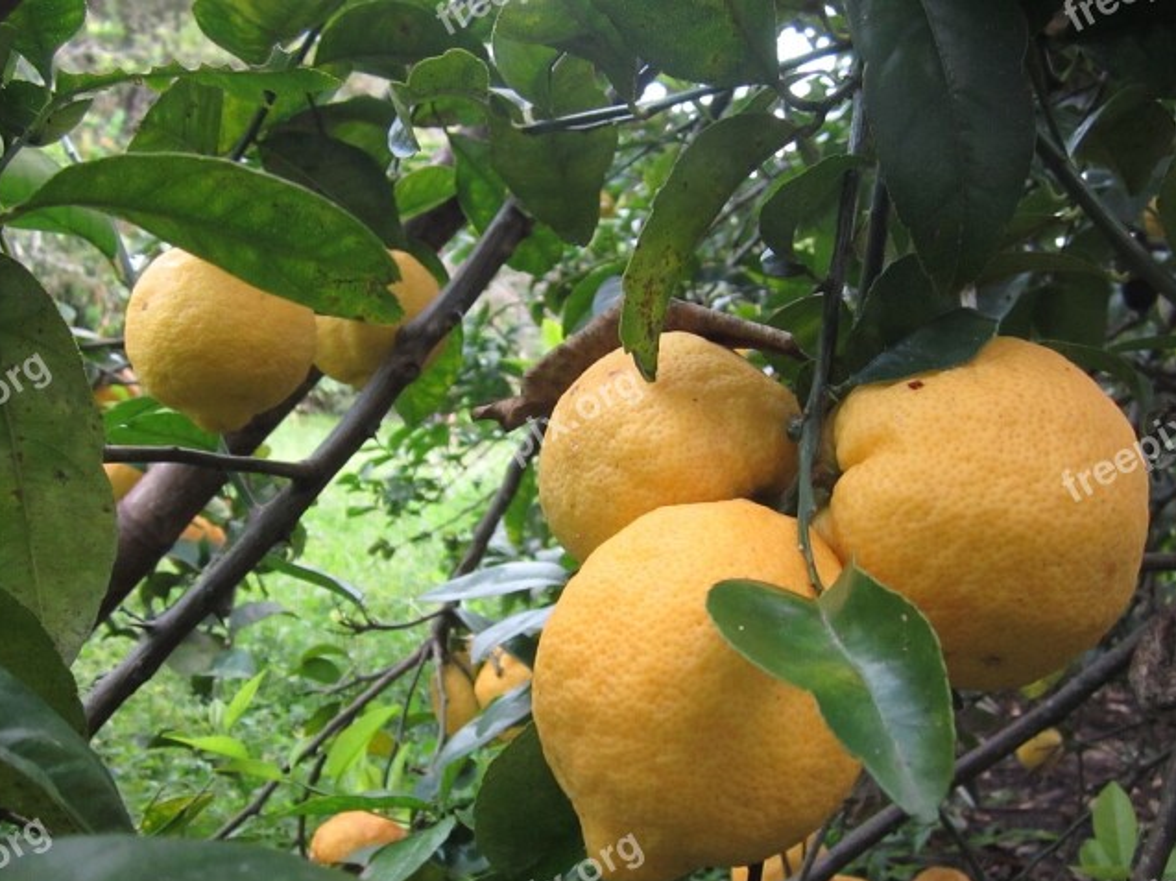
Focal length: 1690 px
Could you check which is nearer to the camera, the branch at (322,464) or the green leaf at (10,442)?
The green leaf
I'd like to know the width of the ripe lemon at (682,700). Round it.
Roughly 8 centimeters
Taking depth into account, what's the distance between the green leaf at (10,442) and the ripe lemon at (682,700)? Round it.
Roughly 21 centimeters
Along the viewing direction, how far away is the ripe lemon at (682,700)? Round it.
Roughly 36 centimeters
